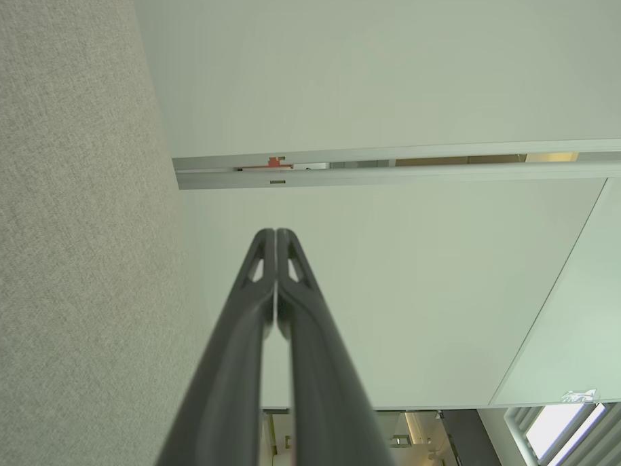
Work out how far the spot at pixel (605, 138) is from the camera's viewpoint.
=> approximately 74.5 centimetres
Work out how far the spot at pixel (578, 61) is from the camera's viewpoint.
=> approximately 65.9 centimetres
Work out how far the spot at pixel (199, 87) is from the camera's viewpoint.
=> approximately 63.3 centimetres
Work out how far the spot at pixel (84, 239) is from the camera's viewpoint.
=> approximately 21.0 centimetres
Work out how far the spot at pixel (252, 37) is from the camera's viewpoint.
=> approximately 59.4 centimetres
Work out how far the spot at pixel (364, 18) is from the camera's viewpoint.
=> approximately 59.6 centimetres
